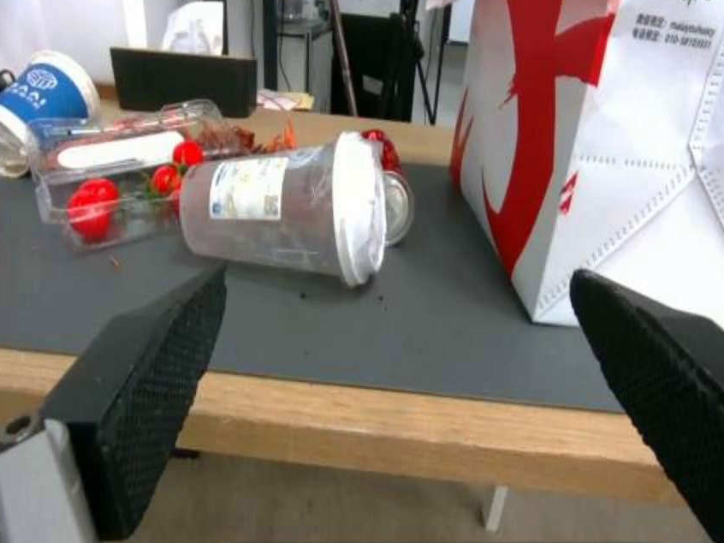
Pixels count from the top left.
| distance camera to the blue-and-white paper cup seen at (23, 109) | 17.3 in |
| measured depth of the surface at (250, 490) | 45.2 in |
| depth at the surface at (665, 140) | 10.1 in |
